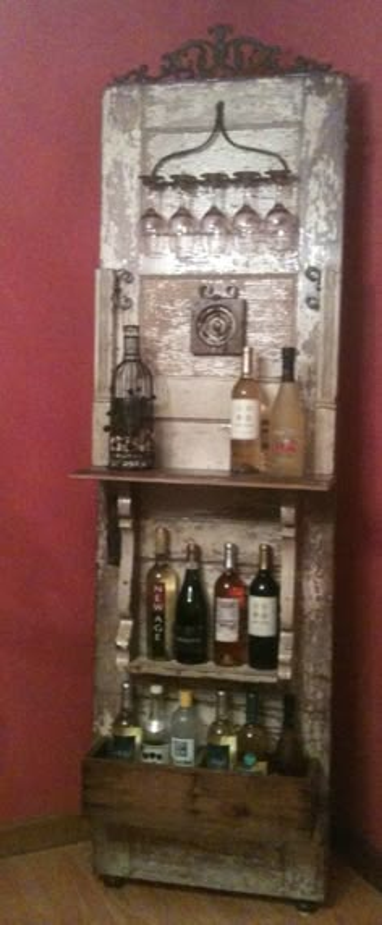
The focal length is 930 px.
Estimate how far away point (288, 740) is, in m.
2.002
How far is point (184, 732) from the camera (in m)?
2.017
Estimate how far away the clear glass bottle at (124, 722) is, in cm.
205.1
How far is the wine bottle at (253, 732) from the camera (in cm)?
202.3
